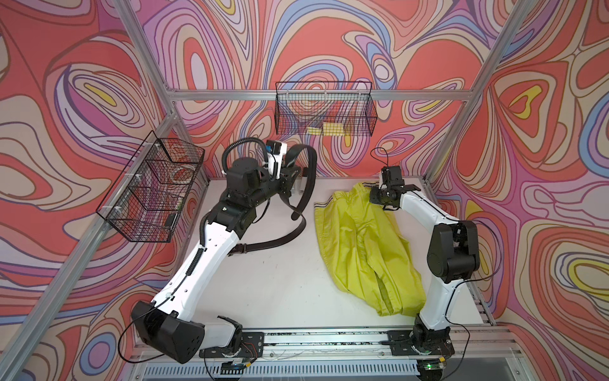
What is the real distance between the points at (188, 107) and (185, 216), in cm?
47.6
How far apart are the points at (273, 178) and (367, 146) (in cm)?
69.4
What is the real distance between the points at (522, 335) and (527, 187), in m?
0.46
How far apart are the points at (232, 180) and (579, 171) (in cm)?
82.3
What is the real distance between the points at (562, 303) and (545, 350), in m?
0.16
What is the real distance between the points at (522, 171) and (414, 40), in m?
0.56
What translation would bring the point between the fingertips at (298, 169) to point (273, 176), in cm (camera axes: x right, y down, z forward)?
-6.2, 2.9, -7.7
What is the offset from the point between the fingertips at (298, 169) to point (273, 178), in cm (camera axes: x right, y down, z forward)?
-6.3, 3.5, -8.3
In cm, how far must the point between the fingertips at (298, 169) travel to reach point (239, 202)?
22.0
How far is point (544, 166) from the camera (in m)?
0.65
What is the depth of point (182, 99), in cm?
94.4
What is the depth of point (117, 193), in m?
0.67
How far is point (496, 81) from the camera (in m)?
0.83
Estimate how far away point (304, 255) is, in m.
0.95
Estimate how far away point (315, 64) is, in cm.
86.1
